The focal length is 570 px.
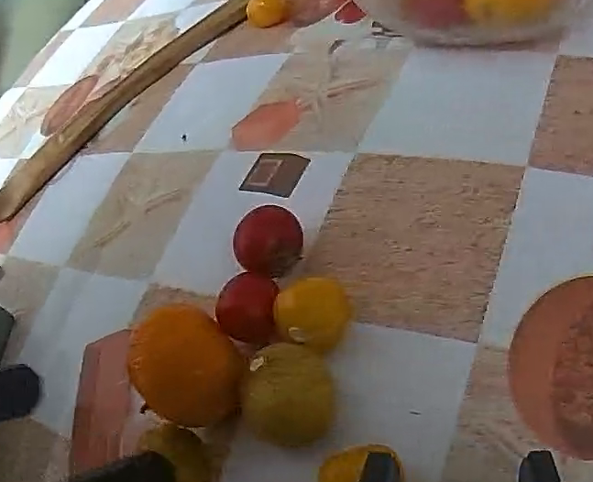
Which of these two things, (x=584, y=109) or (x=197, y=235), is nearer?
(x=584, y=109)

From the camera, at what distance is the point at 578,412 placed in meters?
0.124

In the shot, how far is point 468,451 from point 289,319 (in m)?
0.061

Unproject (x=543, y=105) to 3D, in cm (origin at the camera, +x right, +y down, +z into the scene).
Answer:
(8.7, -5.2, 19.0)

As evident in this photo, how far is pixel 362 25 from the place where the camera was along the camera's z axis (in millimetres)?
267

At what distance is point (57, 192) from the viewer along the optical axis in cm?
29.4

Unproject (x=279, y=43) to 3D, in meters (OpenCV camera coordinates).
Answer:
(-0.014, -0.103, 0.285)

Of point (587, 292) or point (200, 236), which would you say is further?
point (200, 236)

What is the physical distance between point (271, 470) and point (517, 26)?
18.2cm

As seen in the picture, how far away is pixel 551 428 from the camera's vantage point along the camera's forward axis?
0.410ft

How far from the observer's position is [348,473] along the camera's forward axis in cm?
12.7

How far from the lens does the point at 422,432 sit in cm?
14.0

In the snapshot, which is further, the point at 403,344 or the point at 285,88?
the point at 285,88

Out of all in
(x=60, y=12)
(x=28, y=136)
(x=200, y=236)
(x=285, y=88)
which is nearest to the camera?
(x=200, y=236)

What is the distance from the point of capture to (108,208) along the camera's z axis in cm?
26.0

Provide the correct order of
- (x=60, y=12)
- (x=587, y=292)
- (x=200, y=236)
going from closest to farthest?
1. (x=587, y=292)
2. (x=200, y=236)
3. (x=60, y=12)

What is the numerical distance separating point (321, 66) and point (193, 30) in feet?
0.353

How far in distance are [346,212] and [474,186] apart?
0.044m

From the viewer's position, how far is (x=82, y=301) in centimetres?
23.1

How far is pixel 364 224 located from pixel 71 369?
0.424ft

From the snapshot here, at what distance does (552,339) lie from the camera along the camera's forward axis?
0.139 m

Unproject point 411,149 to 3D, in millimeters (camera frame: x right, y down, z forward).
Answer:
(41, -34, 201)

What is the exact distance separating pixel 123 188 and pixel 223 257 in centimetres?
8.7
